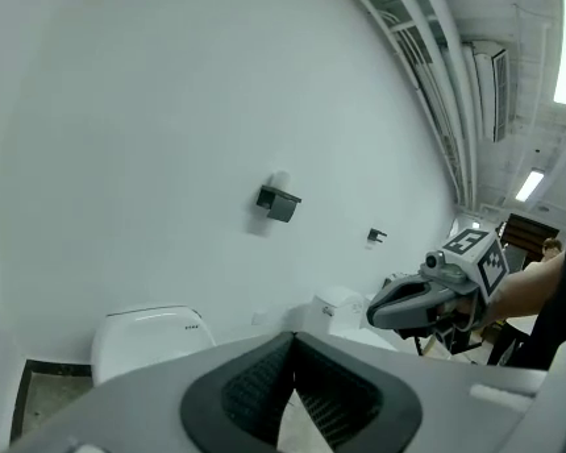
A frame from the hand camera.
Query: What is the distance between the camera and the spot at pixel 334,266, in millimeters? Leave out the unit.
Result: 1523
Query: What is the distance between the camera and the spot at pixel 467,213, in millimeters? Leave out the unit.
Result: 4026
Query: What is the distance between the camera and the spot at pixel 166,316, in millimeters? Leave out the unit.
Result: 564
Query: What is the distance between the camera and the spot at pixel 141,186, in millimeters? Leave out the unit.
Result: 667
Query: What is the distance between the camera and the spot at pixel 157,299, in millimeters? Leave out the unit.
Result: 800
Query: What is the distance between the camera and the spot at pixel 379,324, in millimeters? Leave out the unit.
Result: 198
